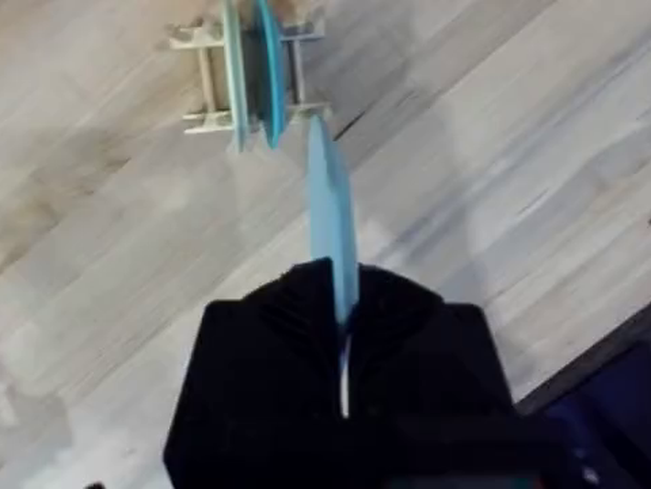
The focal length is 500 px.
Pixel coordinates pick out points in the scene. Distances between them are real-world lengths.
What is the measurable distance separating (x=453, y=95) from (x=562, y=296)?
0.23m

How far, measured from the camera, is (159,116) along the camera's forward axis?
1.410 ft

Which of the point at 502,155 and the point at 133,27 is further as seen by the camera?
the point at 502,155

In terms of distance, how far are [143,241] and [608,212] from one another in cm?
44.6

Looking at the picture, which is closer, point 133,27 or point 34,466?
point 133,27

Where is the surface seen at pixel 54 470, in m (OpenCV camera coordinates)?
(-0.277, 0.232, 0.519)

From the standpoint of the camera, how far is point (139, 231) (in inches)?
17.98

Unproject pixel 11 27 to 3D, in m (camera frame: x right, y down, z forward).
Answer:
(-0.254, -0.175, 0.405)

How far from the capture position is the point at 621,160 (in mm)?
466

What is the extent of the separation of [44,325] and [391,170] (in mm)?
357

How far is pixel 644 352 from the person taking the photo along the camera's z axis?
4.929 feet

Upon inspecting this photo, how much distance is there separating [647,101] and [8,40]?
56.0 centimetres

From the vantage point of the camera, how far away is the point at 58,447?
512 millimetres

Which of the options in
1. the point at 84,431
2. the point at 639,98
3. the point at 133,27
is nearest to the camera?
the point at 133,27

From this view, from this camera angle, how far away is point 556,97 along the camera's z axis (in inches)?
17.52

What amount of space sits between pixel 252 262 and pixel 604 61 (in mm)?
370

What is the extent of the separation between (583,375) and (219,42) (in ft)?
5.01

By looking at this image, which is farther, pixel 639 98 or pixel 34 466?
pixel 34 466

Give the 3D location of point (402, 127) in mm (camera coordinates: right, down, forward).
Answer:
(69, -106, 444)

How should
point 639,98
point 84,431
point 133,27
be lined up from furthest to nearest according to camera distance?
point 84,431, point 639,98, point 133,27

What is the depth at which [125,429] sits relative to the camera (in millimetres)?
512

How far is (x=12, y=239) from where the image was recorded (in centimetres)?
45.2

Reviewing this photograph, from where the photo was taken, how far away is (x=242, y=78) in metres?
0.33
